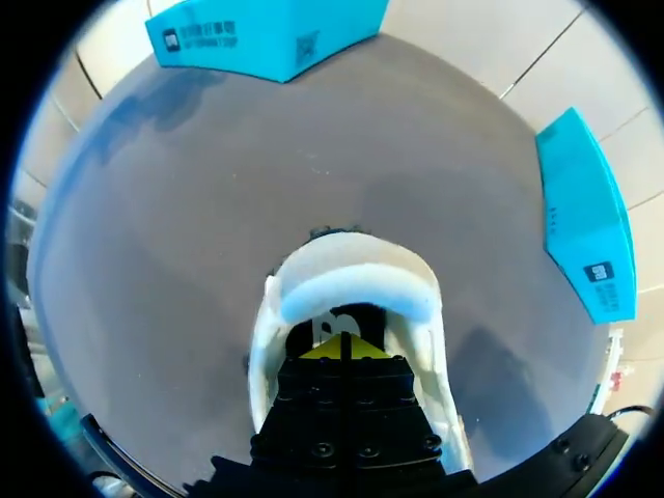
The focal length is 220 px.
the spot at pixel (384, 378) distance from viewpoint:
7cm
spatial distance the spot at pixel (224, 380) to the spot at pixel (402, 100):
35cm
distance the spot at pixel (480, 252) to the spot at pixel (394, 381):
17cm
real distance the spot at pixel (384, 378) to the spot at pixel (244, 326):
12cm
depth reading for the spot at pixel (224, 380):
13cm
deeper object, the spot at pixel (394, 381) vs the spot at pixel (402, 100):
the spot at pixel (402, 100)
